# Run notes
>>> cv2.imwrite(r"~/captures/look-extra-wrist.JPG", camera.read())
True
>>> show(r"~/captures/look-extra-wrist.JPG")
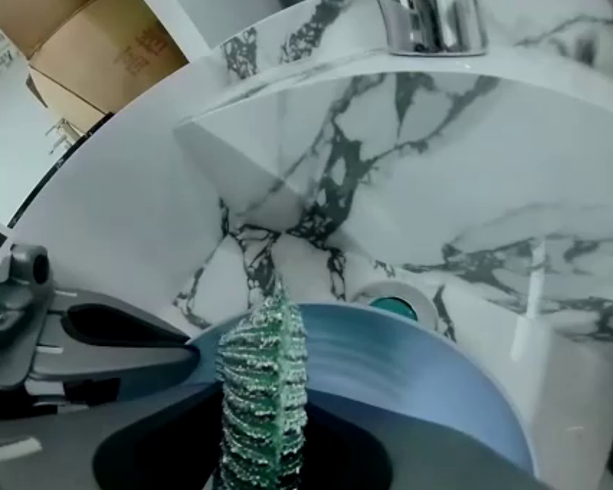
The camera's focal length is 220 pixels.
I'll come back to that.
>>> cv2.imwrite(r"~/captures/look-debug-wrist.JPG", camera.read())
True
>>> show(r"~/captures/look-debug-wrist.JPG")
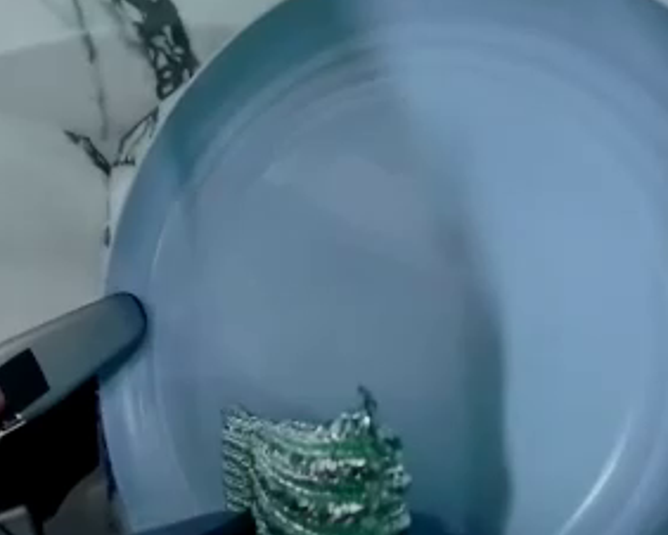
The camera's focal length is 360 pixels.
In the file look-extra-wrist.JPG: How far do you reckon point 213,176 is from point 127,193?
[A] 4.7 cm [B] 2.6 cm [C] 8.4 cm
C
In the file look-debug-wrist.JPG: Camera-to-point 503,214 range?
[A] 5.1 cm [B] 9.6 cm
B
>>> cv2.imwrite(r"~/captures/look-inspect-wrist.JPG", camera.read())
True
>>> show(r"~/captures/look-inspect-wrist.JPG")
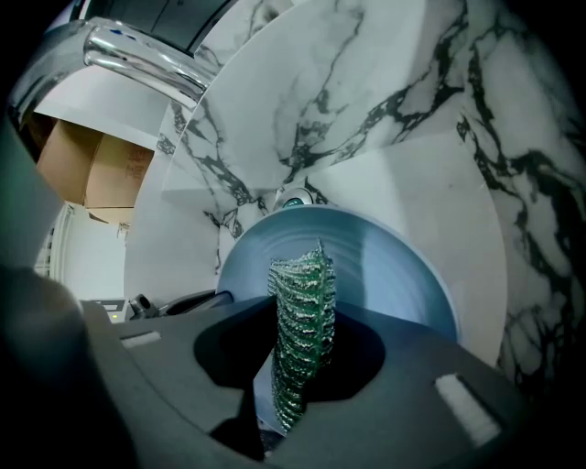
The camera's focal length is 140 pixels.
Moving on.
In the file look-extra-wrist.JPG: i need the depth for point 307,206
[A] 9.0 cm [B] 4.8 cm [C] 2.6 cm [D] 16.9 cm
D
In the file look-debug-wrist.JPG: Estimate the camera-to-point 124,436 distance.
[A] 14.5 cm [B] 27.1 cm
A
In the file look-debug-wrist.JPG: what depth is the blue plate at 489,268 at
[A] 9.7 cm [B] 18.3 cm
A
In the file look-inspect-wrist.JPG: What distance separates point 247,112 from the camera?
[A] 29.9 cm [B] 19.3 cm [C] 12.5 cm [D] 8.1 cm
D
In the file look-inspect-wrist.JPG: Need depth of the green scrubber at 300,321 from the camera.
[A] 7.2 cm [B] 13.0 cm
A
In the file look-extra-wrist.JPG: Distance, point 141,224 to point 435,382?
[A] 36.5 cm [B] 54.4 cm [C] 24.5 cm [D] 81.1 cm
C
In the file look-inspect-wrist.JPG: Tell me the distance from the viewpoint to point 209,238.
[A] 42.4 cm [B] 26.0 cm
B
